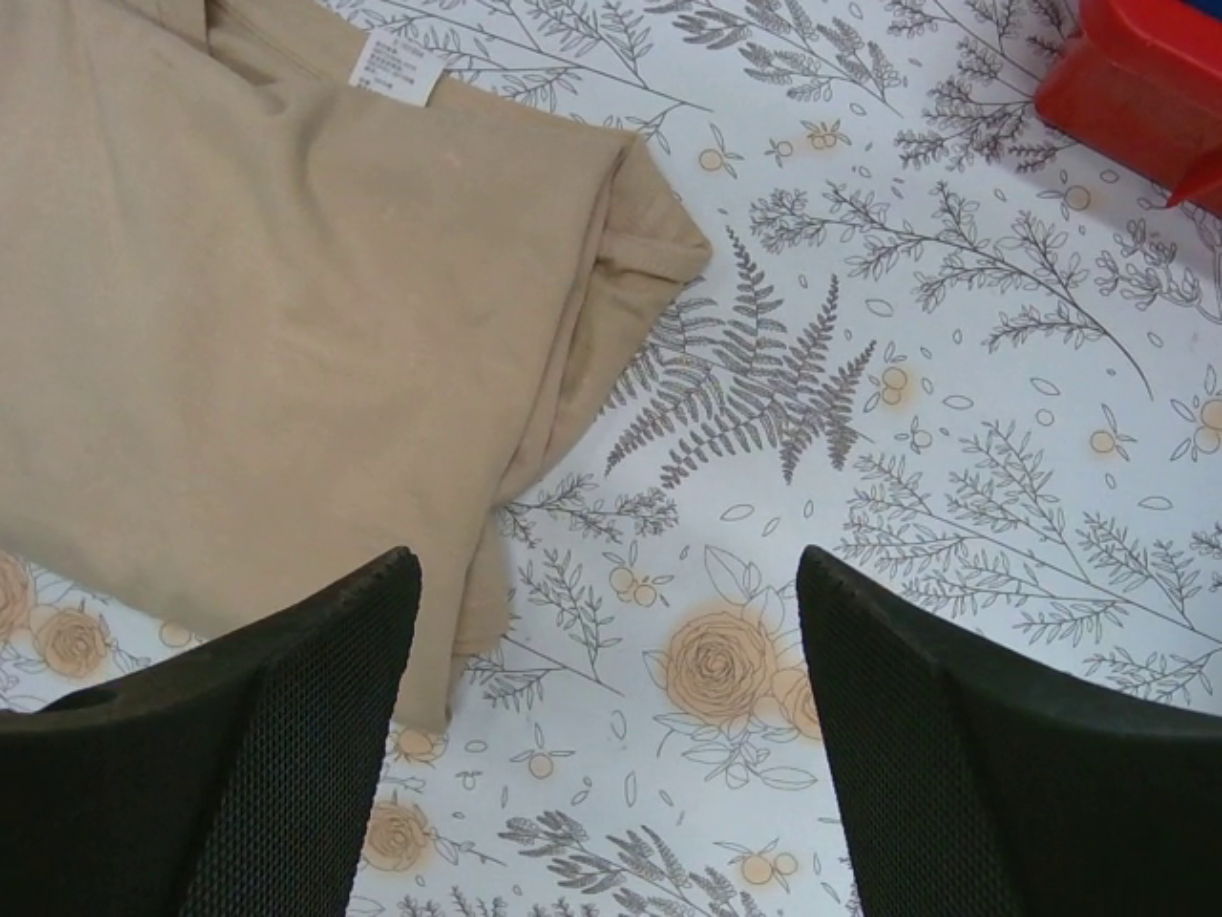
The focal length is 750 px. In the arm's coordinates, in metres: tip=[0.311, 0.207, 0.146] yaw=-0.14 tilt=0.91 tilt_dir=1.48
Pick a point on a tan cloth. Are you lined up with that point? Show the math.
Tan cloth: pixel (316, 314)
Going straight down, the gripper lands at: (629, 532)
Offset right in the picture ≈ -0.107 m
Offset up in the picture ≈ 0.075 m
Picture right, in the arm's axes = (cos(yaw), sin(yaw)) = (cos(-0.14), sin(-0.14)) = (0.990, -0.140)
Picture up, in the arm's axes = (-sin(yaw), cos(yaw)) = (0.140, 0.990)
Move = offset right · picture right + offset up · picture up = -0.107 · (0.990, -0.140) + 0.075 · (0.140, 0.990) = (-0.095, 0.089) m
Target = tip + move = (0.311, 0.207) + (-0.095, 0.089) = (0.216, 0.296) m
Distance to move = √((-0.095)² + 0.089²) = 0.130 m
Lined up (within 0.02 m)? 0.130 ≥ 0.02, so no
